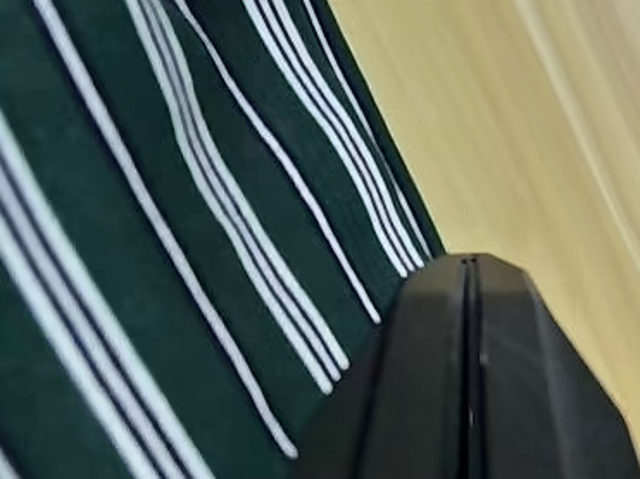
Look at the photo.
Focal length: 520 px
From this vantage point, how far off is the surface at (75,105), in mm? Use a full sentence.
The depth of the surface at (75,105) is 143 millimeters.
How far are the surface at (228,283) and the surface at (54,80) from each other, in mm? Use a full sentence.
The Euclidean distance from the surface at (228,283) to the surface at (54,80) measures 65 millimeters.
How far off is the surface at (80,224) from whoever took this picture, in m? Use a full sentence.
The surface at (80,224) lies at roughly 0.138 meters from the camera.
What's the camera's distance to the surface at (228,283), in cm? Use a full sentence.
Seen from the camera, the surface at (228,283) lies at a depth of 15.3 centimeters.
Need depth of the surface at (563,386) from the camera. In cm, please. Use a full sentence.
Measured from the camera, the surface at (563,386) is 5.7 centimeters away.
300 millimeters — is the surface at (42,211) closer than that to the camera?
yes
